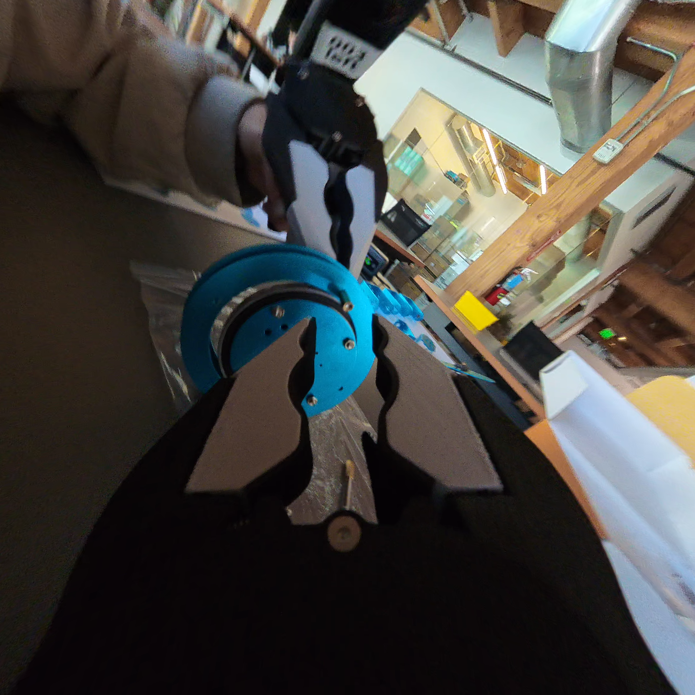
Query: From the camera, how far is the loose brass standoff located at <349, 485>, in centimetres? A rough figure will do. Spell it out.
Result: twenty-two centimetres
Query: I'd like to know the distance between point <318, 447> and the loose brass standoff located at <349, 485>. (in centimetres) A rough figure will do. Spell it out.
Result: four centimetres
Query: Straight-line distance, point <483, 473> to point <577, 16>, in centimetres? A rough figure will do. Spell it out.
Result: three hundred forty centimetres
Query: Report the depth value at point <577, 16>. (in centimetres) A rough figure will do. Spell it out.
Result: two hundred one centimetres
Query: How far does point <483, 473> lie from the point of view of this shot, in centimetres? A rough figure will do. Spell it out.
Result: seven centimetres
